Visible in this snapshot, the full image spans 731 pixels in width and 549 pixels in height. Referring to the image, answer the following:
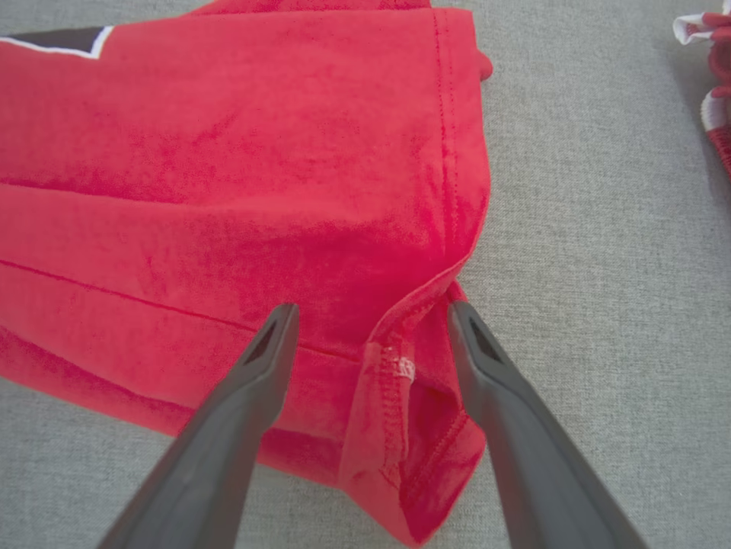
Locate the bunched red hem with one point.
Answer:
(399, 366)

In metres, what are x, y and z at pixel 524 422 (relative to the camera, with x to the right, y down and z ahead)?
(0.030, 0.028, 0.068)

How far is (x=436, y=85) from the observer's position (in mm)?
163

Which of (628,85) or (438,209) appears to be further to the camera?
(628,85)

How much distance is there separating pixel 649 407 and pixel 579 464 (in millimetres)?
117

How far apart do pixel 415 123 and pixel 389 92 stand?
18mm

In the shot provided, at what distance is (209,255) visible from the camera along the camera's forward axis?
145 mm

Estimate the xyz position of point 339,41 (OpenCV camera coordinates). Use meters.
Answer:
(-0.011, -0.100, 0.167)

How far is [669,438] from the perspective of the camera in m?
0.139

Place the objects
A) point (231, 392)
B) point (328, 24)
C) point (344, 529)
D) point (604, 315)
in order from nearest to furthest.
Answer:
point (231, 392)
point (344, 529)
point (604, 315)
point (328, 24)

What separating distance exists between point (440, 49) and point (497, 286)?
0.107 metres

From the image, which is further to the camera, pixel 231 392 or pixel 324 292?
pixel 324 292

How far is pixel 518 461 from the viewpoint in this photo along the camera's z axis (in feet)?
0.208

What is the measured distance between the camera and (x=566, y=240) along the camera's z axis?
15.6 cm

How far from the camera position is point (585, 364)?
14.3cm

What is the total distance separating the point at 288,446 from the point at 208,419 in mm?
74

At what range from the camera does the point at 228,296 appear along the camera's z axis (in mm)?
144

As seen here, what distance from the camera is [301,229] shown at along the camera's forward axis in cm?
14.4
